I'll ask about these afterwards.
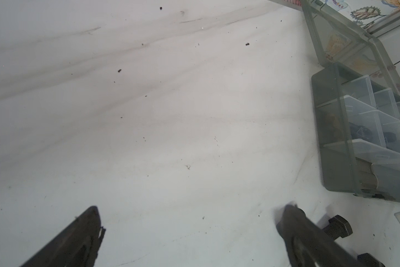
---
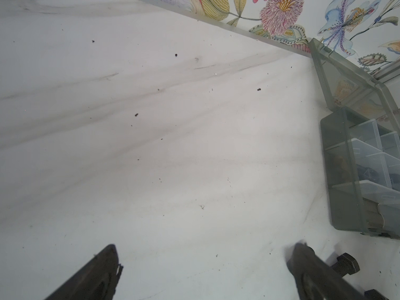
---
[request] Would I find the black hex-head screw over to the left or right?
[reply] Right.
